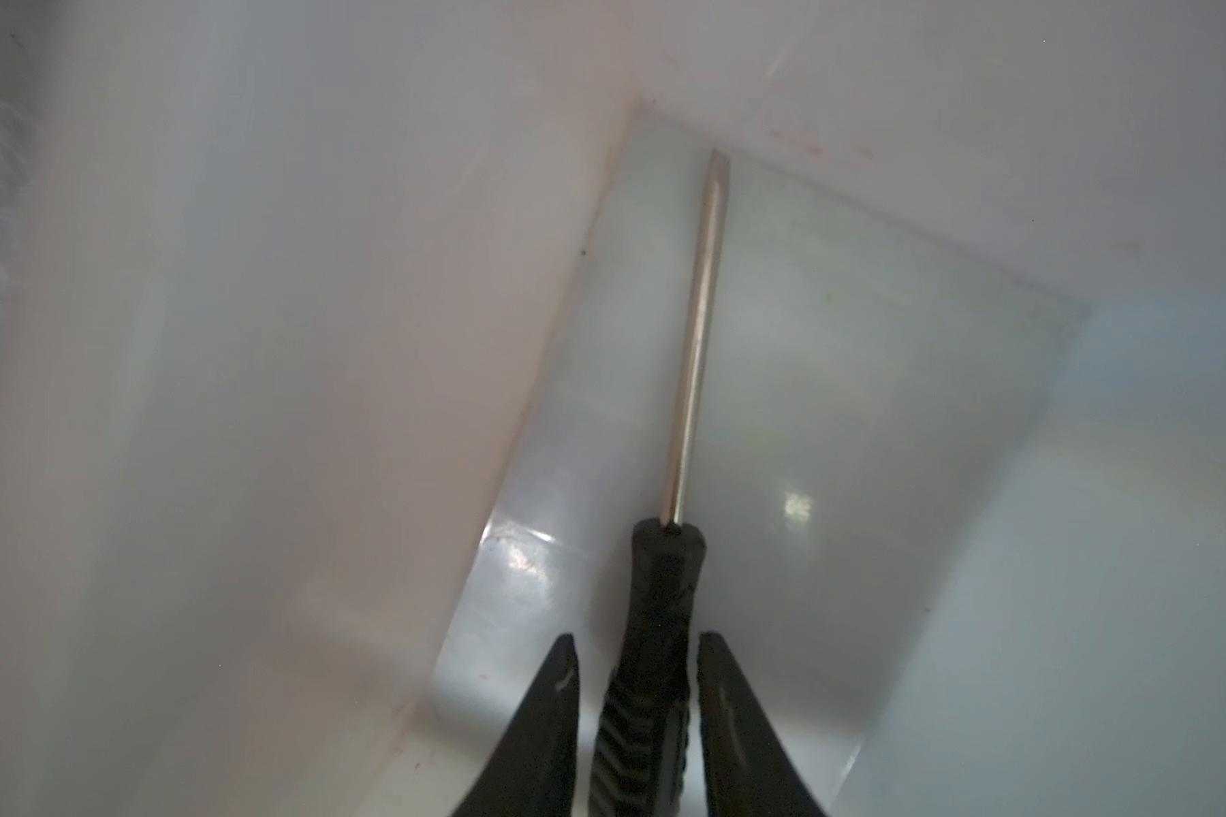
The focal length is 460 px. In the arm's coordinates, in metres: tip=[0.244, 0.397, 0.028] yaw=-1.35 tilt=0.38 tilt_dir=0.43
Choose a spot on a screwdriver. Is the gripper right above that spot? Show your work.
Screwdriver: at (637, 767)
Spot straight below the gripper: (646, 664)
Offset right in the picture ≈ 0.000 m
Offset up in the picture ≈ -0.015 m
Picture right, in the arm's axes = (cos(yaw), sin(yaw)) = (cos(-1.35), sin(-1.35)) = (0.219, -0.976)
Picture up, in the arm's axes = (-sin(yaw), cos(yaw)) = (0.976, 0.219)
Move = offset right × picture right + offset up × picture up = 0.000 × (0.219, -0.976) + (-0.015) × (0.976, 0.219) = (-0.015, -0.003) m
Target = tip + move = (0.244, 0.397) + (-0.015, -0.003) = (0.229, 0.394) m
Length of the move = √((-0.015)² + (-0.003)²) = 0.015 m
Lined up (within 0.02 m)? 0.015 < 0.02, so yes
